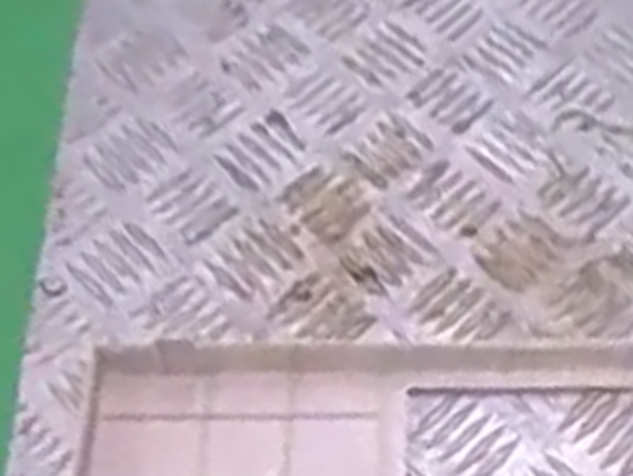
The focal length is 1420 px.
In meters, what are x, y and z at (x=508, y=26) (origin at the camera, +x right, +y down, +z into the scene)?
(0.098, -0.108, 0.725)

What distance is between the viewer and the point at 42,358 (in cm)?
61.9

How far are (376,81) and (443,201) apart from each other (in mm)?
80

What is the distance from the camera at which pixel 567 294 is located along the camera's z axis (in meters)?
0.613

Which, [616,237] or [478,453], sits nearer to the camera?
[478,453]

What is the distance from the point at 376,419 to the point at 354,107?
181 mm

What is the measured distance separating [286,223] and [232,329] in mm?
64

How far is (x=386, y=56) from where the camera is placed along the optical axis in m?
0.711

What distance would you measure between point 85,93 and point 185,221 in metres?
0.089

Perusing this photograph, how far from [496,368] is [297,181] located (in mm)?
141

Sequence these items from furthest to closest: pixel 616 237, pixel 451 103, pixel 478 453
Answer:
pixel 451 103, pixel 616 237, pixel 478 453

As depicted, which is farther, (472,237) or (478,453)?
(472,237)

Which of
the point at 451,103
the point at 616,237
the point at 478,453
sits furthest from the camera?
the point at 451,103

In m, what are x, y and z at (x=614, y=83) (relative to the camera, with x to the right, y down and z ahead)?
(0.145, -0.076, 0.686)

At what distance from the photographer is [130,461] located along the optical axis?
0.573 m

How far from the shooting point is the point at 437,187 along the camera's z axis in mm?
661

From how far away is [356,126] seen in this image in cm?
68.5

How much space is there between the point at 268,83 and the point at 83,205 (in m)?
0.109

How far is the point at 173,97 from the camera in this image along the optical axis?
0.700 metres

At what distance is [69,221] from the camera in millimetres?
664

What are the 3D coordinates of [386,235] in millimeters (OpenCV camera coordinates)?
(32, -1, 646)

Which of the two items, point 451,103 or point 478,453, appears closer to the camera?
point 478,453

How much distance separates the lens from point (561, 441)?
57.0 centimetres
